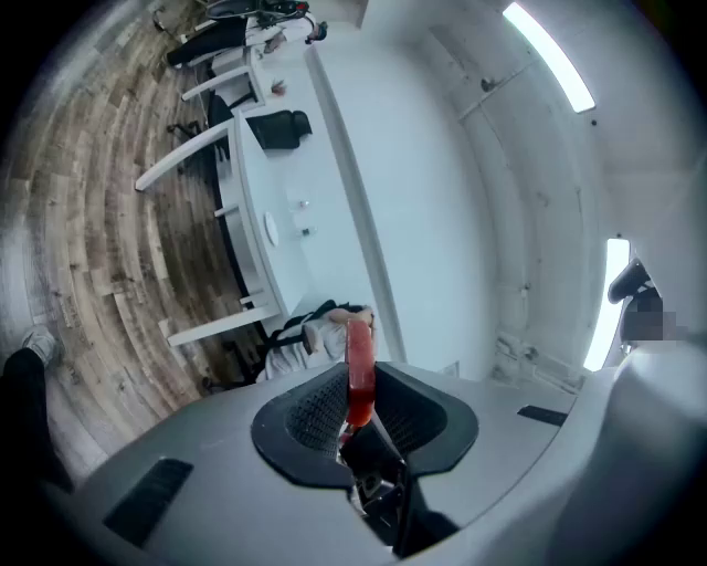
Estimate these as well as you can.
viewer distance to the small white plate at x=272, y=230 (metres) ... 0.74
the point at x=275, y=275 → the small white plate at x=272, y=230 length (metres) ... 0.27
closer to camera (the point at x=292, y=353 vs the point at x=275, y=275) ... point at x=275, y=275
the point at x=455, y=347 depth value (metres) ... 2.03
shallower of the point at x=255, y=147 and the point at x=274, y=154 ... point at x=255, y=147
line length the point at x=446, y=208 to the point at x=455, y=347 (metres) ... 1.83
distance from camera to the point at x=446, y=208 (metres) ... 1.69
measured depth of the point at x=476, y=159 (metres) ... 1.62
